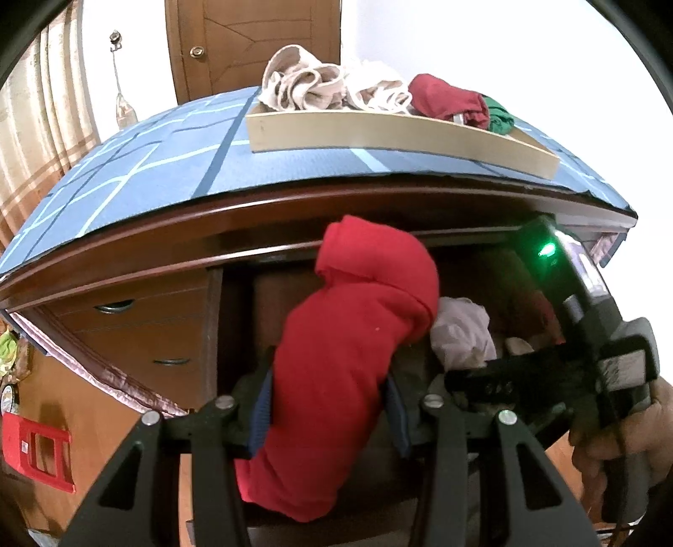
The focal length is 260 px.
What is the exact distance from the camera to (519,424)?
56mm

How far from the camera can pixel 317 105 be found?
19.6cm

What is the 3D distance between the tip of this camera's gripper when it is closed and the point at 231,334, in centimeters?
8.8

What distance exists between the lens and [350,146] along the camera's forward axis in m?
0.167

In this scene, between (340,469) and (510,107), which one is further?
(510,107)

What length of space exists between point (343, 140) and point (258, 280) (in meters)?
0.173

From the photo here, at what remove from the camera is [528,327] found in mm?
240

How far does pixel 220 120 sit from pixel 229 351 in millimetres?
264

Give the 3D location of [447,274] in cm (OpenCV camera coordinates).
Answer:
(14.7, -1.7, 29.4)

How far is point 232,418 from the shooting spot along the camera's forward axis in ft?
0.237

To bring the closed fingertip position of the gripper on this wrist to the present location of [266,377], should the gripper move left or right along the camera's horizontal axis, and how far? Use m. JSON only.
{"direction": "left", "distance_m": 0.024}

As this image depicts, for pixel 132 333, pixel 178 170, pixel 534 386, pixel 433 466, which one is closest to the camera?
pixel 433 466

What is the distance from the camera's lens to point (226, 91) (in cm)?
88.6

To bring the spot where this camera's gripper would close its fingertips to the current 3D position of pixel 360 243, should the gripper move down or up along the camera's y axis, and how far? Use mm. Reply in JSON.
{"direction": "up", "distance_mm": 55}

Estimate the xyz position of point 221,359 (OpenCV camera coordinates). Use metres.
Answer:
(-0.068, 0.045, 0.148)

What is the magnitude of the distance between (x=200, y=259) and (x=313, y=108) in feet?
0.545

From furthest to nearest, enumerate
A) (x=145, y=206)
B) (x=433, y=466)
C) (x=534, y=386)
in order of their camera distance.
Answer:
(x=145, y=206) > (x=534, y=386) > (x=433, y=466)

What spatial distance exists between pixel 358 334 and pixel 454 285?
23.4 cm

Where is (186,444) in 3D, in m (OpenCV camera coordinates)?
(-0.047, 0.051, 0.063)

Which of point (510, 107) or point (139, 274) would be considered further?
point (510, 107)

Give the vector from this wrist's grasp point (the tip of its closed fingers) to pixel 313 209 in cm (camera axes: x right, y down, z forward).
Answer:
(-0.8, -7.9, 0.8)

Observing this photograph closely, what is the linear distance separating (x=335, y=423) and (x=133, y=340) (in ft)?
1.141

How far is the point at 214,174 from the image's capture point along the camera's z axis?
14.2 centimetres

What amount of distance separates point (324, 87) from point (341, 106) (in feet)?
0.184

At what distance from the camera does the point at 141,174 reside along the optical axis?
0.161m

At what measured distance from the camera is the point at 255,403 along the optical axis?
0.078 meters

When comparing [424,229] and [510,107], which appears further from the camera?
[510,107]
